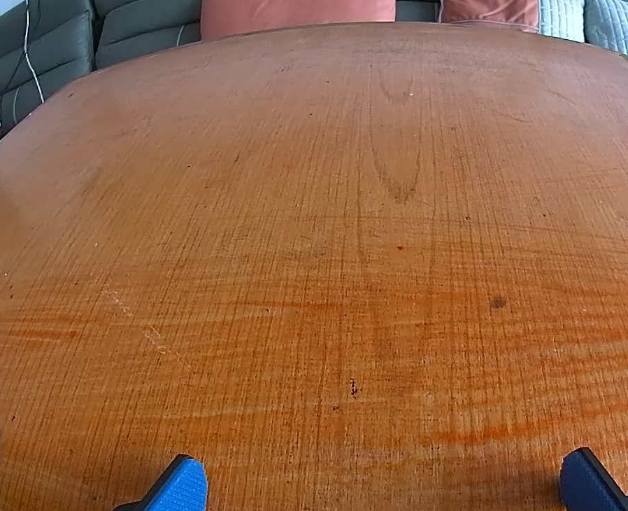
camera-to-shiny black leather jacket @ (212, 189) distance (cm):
can't see any shiny black leather jacket
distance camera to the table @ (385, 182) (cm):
20.0
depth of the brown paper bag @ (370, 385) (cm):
no brown paper bag in view
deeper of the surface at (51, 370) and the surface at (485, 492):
surface at (51, 370)
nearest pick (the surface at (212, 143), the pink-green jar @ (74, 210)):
no pink-green jar in this image
